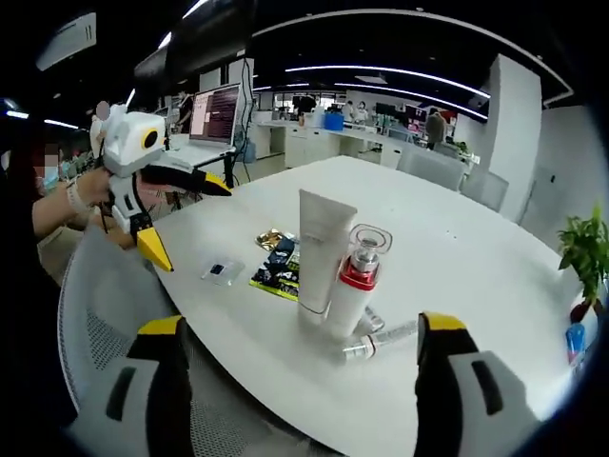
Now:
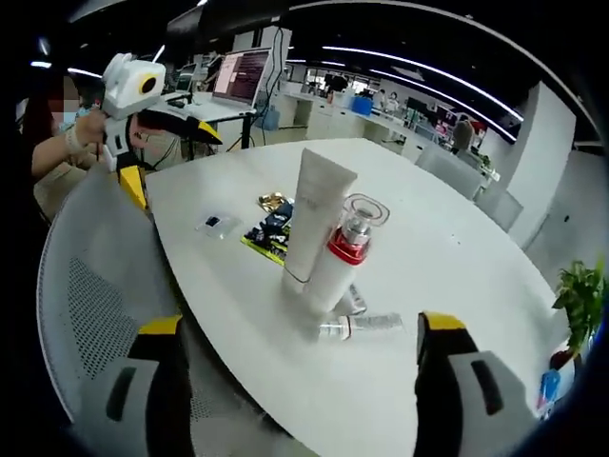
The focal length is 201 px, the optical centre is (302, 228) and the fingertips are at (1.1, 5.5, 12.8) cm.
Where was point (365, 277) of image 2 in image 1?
[378, 295]
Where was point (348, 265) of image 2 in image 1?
[362, 291]
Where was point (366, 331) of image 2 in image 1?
[387, 345]
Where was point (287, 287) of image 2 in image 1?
[305, 320]
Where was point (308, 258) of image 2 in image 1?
[322, 291]
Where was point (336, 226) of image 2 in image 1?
[344, 257]
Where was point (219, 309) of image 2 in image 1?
[243, 353]
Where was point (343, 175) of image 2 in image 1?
[344, 211]
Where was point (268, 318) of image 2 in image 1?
[291, 351]
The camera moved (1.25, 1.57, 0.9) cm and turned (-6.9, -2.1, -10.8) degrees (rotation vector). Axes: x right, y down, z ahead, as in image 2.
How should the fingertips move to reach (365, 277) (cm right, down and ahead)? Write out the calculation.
In image 1: (378, 295)
Lens distortion: small
Corrected for the turn = (378, 295) rotated by (6.9, 2.1, 10.8) degrees = (372, 283)
Parallax in x = 372 - 365 = 7 px, too small to triangulate
Depth ~ 31.3 cm
Right of the camera ~ 10.4 cm
Down from the camera ~ 8.2 cm
From the fingertips = (right, down, depth) - fingertips = (10.4, 8.2, 31.3) - (1.1, 5.5, 12.8) = (9.3, 2.7, 18.5) cm
If I closed now, would that point be between the fingertips? no
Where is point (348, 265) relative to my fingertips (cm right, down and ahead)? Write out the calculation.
In image 1: (362, 291)
Lens distortion: too large to triangulate
Depth ~ 17.3 cm
Right of the camera ~ 4.1 cm
Down from the camera ~ 3.3 cm
From the fingertips = (right, down, depth) - fingertips = (4.1, 3.3, 17.3) - (1.1, 5.5, 12.8) = (3.0, -2.2, 4.5) cm
If I closed now, would that point be between the fingertips? no
